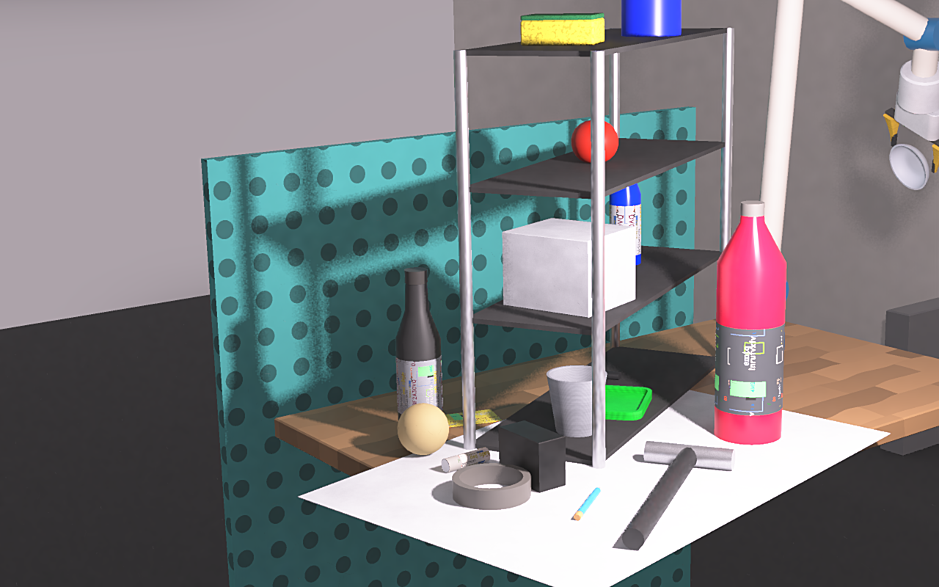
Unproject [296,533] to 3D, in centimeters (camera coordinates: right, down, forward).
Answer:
(-27.1, 37.7, 224.3)

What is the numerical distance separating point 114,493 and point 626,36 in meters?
2.612

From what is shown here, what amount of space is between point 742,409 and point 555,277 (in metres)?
0.296

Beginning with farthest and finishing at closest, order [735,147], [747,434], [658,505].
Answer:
[735,147] > [747,434] > [658,505]

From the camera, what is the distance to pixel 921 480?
158.41 inches

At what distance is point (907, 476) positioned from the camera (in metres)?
4.054

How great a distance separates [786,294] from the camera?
2264mm

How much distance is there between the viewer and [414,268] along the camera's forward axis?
187.2 cm

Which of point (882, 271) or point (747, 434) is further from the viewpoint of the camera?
point (882, 271)

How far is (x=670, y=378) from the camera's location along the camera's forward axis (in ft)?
7.001

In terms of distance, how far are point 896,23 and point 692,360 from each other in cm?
61.5

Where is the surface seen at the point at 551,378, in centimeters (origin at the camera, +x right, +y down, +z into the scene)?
(10.7, 11.2, 187.2)

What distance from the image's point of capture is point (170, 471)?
4241 millimetres

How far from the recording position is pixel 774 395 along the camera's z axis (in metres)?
1.847

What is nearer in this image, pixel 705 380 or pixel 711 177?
pixel 705 380

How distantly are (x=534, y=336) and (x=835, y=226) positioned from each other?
101.99 inches

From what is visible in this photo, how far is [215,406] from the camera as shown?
4.861 meters

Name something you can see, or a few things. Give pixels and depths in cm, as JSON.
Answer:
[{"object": "bottle", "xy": [750, 333], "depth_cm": 182.1}, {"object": "pen", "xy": [587, 504], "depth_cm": 164.6}]
